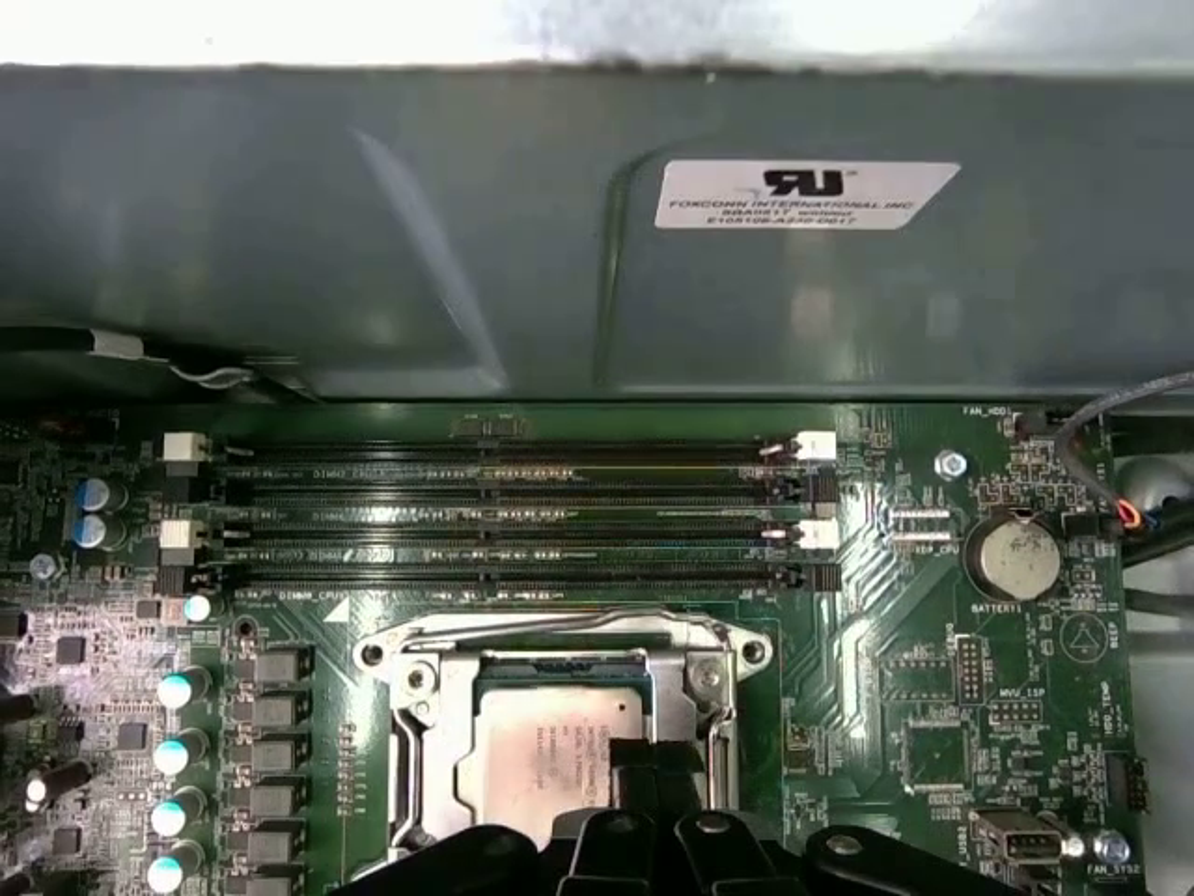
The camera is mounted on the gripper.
would the coin battery be more than 43 millimetres across
Return a boolean. False
Depth-wise, which is further back, the white label or the coin battery? coin battery
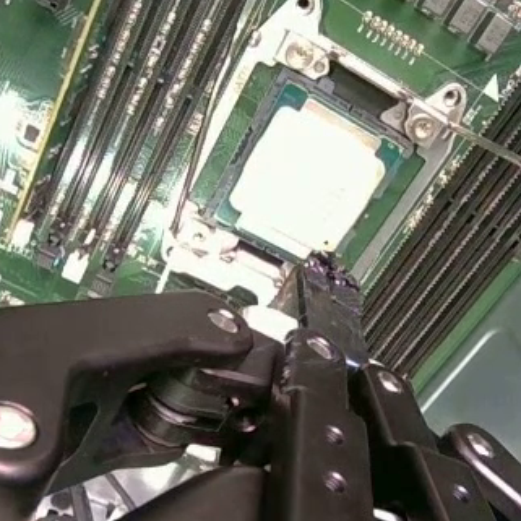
would the cpu be more than 20 millimetres across
Return a boolean. True
